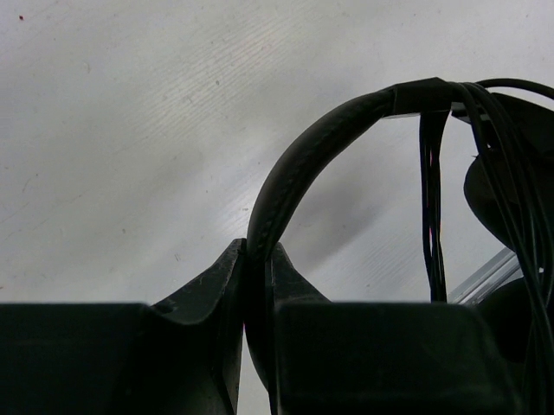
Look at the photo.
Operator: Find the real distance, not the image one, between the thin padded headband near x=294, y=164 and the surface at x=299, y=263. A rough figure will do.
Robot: 192 mm
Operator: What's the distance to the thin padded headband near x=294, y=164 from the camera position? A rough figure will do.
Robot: 117 mm
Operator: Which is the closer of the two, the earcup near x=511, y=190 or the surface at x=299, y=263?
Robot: the earcup near x=511, y=190
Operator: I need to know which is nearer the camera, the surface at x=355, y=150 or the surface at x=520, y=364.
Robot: the surface at x=520, y=364
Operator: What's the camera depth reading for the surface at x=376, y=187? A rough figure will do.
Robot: 303 mm
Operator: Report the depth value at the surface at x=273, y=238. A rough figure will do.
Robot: 118 mm
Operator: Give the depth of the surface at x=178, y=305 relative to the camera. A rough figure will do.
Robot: 76 mm
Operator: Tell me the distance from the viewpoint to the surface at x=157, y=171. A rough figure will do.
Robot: 255 mm
